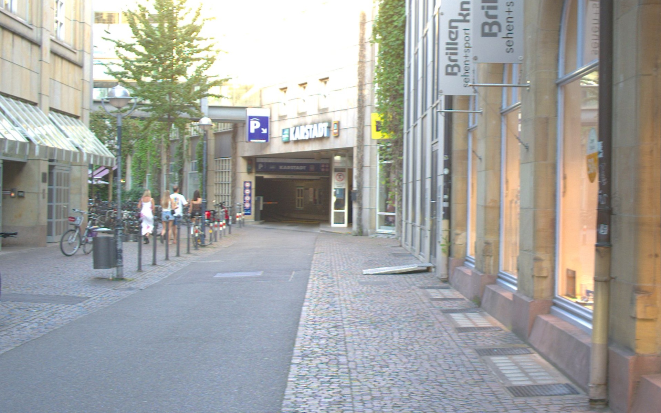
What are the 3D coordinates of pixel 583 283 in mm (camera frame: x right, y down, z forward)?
(2412, 767, 11161)

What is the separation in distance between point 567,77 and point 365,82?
32577 millimetres

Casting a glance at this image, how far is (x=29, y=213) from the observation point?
32.1m

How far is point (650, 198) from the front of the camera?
738 centimetres

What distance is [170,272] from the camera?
24.0m

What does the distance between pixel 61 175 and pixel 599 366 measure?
28696 mm

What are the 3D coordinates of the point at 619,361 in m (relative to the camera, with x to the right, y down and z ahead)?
(1.94, 1.06, 7.85)

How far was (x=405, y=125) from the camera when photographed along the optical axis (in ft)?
110

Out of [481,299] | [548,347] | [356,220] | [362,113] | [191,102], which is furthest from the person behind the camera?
[356,220]

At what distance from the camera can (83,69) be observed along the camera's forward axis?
118 feet

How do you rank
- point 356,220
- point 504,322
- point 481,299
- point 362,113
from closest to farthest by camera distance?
point 504,322 → point 481,299 → point 362,113 → point 356,220

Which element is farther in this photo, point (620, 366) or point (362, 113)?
point (362, 113)

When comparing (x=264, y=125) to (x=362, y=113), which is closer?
(x=362, y=113)

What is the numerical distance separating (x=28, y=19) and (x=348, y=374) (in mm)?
22300

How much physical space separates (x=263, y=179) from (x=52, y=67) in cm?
2526

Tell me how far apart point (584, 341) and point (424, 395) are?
1.52 metres

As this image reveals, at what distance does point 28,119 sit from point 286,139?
81.3ft

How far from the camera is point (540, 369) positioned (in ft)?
32.8

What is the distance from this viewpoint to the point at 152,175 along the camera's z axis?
76270 mm

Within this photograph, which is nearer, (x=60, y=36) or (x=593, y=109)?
(x=593, y=109)

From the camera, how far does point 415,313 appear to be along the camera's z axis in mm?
14640

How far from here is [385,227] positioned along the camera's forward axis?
4226 centimetres

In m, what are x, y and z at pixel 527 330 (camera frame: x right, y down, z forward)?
(2.01, 1.29, 11.92)
